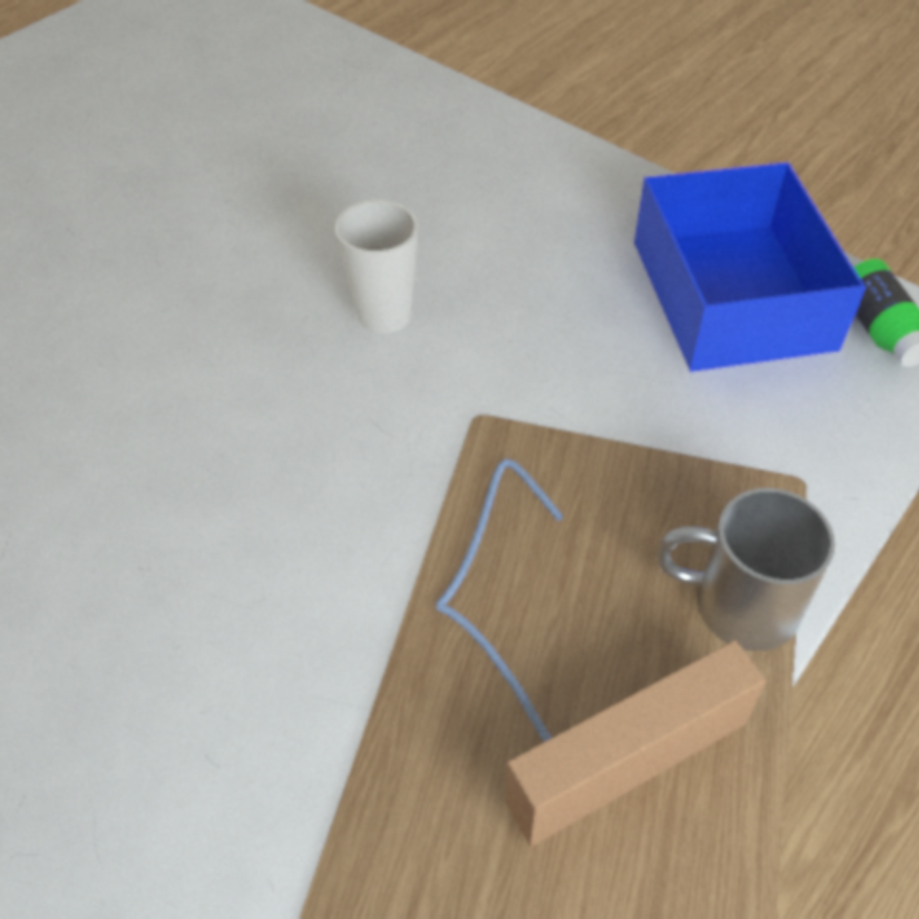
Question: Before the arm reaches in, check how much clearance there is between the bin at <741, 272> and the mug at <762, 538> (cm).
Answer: 20

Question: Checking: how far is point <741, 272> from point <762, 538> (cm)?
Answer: 33

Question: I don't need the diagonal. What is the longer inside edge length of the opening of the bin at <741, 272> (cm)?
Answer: 17

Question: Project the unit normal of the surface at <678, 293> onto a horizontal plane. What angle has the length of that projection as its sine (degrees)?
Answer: 90

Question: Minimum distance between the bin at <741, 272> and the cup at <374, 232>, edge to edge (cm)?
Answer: 22

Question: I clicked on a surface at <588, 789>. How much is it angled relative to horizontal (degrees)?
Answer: 89

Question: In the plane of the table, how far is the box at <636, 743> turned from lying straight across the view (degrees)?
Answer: 28

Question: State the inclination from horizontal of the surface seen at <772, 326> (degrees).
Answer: 90

